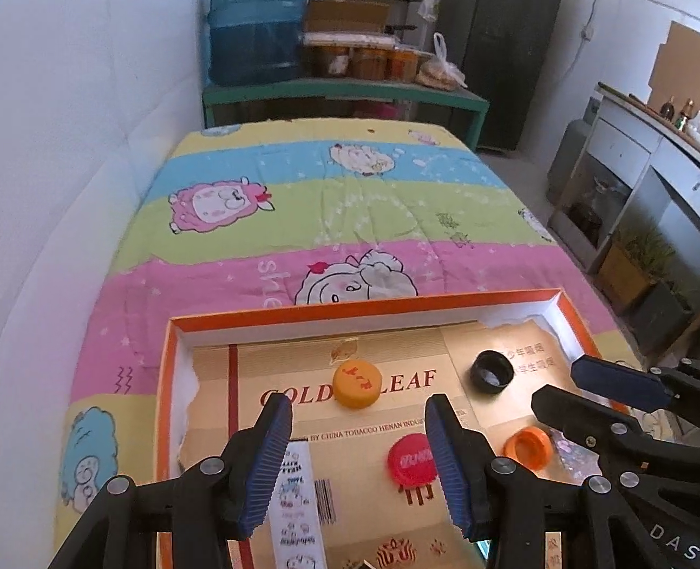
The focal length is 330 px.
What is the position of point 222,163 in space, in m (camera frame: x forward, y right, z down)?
(0.408, -0.171, -0.165)

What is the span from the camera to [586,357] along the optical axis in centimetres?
13.9

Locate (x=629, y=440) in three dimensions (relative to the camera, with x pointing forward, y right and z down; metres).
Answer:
(0.075, 0.097, 0.051)

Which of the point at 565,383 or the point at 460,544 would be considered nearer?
the point at 460,544

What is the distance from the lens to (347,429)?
18.0 cm

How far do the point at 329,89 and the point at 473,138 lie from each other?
0.481 metres

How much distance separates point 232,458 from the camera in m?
0.077

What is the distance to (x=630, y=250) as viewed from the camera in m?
0.942

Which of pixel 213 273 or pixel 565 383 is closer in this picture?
pixel 565 383

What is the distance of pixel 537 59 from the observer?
1486mm

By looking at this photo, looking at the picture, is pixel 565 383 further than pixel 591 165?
No

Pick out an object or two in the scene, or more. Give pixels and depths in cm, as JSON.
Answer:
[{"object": "striped cartoon blanket", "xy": [313, 215], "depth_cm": 33.2}, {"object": "shallow orange-rimmed tray", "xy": [576, 318], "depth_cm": 22.5}, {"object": "red cap", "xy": [411, 459], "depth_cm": 15.6}, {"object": "yellow cap", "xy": [357, 385], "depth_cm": 18.9}, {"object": "printed sticker strip", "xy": [298, 512], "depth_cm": 13.3}]

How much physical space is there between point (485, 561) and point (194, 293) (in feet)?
0.899

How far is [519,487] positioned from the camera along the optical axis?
6.1cm

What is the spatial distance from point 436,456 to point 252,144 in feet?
1.575

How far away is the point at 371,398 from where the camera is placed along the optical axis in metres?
0.188

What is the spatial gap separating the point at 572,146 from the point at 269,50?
1.411 metres

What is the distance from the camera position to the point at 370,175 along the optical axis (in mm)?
405
